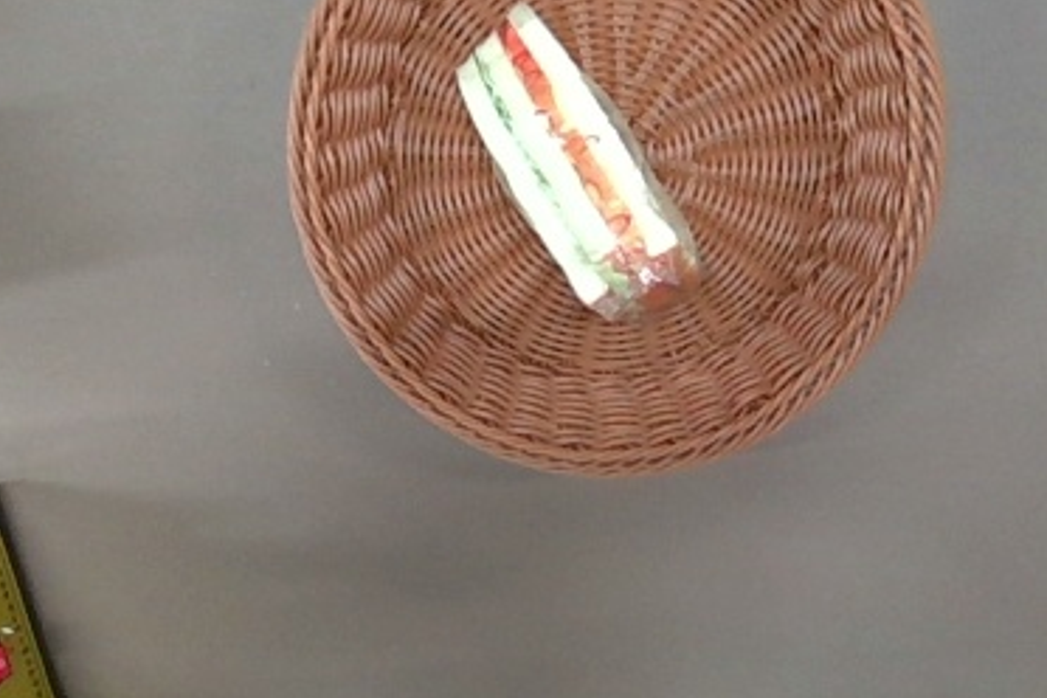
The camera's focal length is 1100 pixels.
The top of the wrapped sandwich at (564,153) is 13.1 centimeters above the table.
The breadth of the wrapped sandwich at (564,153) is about 5.3 centimeters.
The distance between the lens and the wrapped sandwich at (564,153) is 45.2 centimeters.
